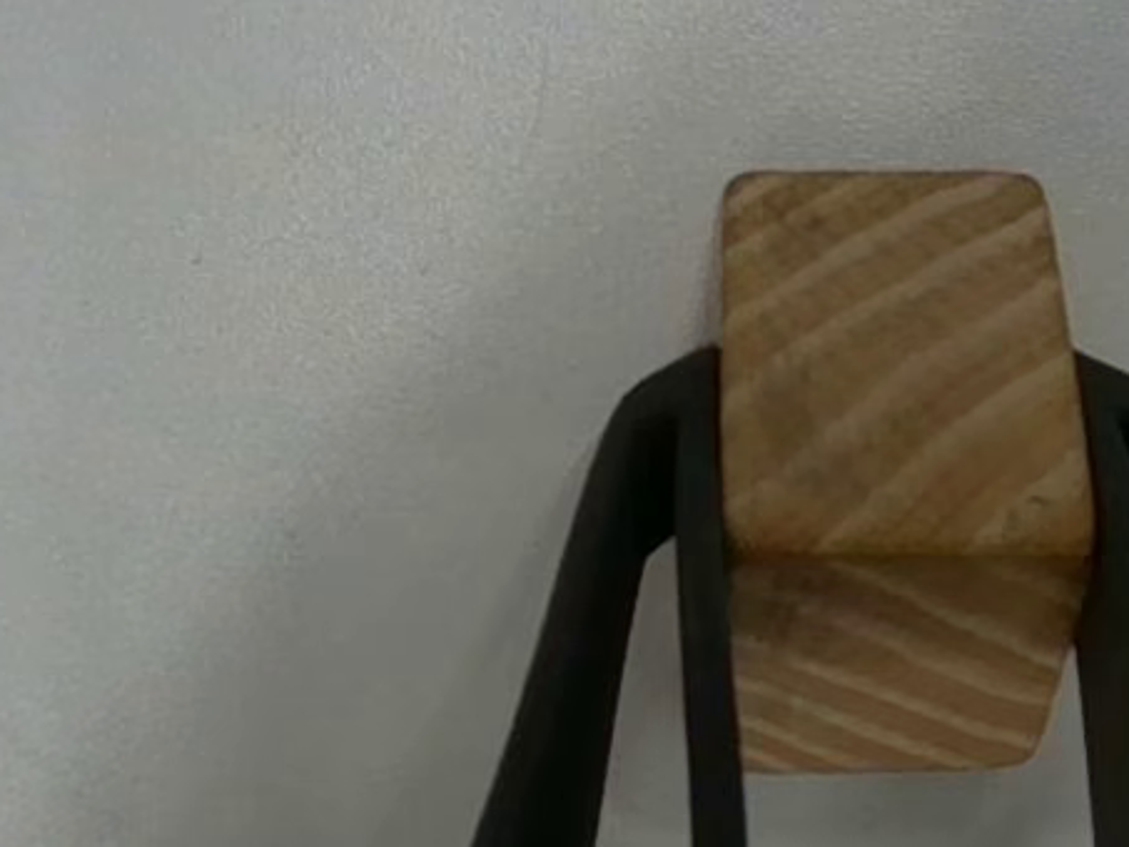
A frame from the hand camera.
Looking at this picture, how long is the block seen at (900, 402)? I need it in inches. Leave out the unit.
1.7
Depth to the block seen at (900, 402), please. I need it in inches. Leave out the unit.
4.1
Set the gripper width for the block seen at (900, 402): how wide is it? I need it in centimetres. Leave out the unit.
2.3
